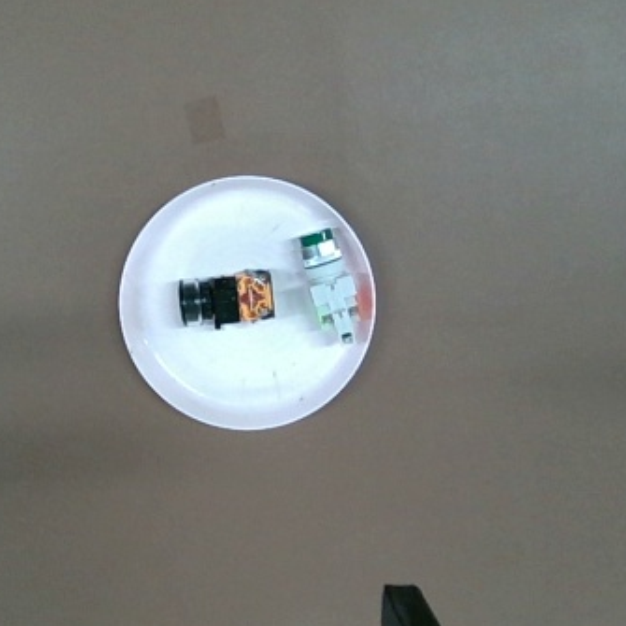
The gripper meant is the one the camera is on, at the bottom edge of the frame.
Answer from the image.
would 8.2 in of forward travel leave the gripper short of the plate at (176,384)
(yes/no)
yes
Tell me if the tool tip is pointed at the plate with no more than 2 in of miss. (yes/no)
yes
